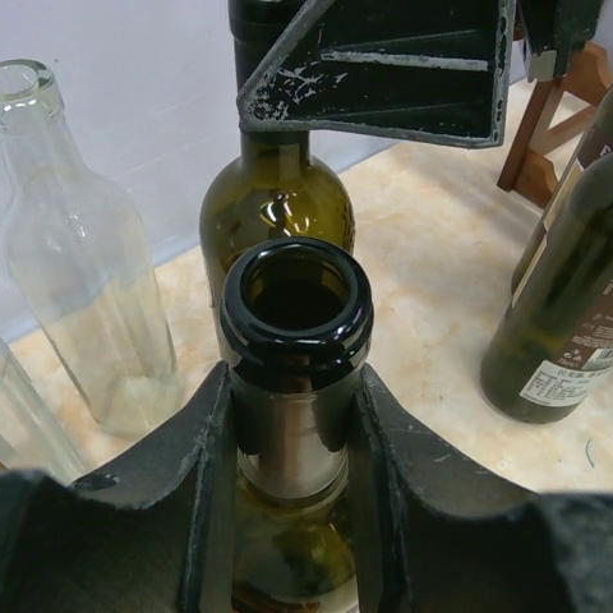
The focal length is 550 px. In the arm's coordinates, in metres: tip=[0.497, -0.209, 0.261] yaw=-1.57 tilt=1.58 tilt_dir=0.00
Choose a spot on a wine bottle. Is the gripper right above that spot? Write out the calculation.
Wine bottle: pixel (295, 300)
Spot straight below the gripper: (296, 378)
Offset right in the picture ≈ 0.000 m
Offset up in the picture ≈ -0.007 m (measured in the arm's xy plane; from this camera angle, the point appears above the landing spot)
Picture right, in the arm's axes = (cos(yaw), sin(yaw)) = (cos(-1.57), sin(-1.57)) = (0.001, -1.000)
Picture up, in the arm's axes = (-sin(yaw), cos(yaw)) = (1.000, 0.001)
Move = offset right * picture right + offset up * picture up = 0.000 * (0.001, -1.000) + (-0.007) * (1.000, 0.001) = (-0.007, 0.000) m
New position = tip + move = (0.497, -0.209) + (-0.007, 0.000) = (0.490, -0.209) m
Length of the move = sqrt((-0.007)^2 + 0.000^2) = 0.007 m
Lined up (within 0.02 m)? 0.007 < 0.02, so yes
